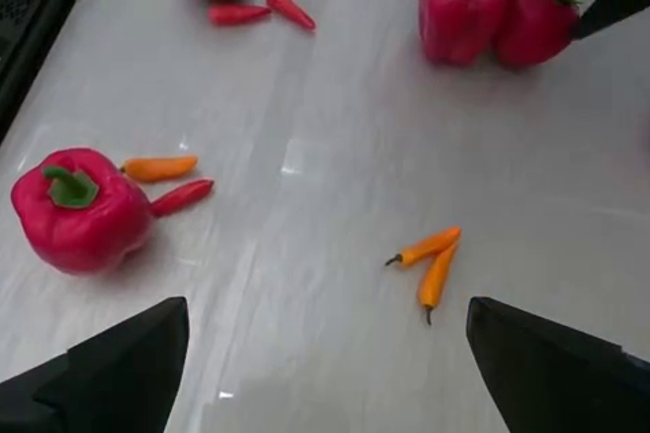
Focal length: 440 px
Query: Scanning this image left to right, as in English, would you reach the red chili at pixel (182,197) after or before the centre?
Result: before
Query: In Hebrew reading order, which of the red chili at pixel (182,197) or the red pepper at pixel (80,211) would be read first?
Result: the red chili
Query: Suppose a sheet of paper hides the photo's right half. Would most of the red pepper at pixel (80,211) be hidden?
Result: no
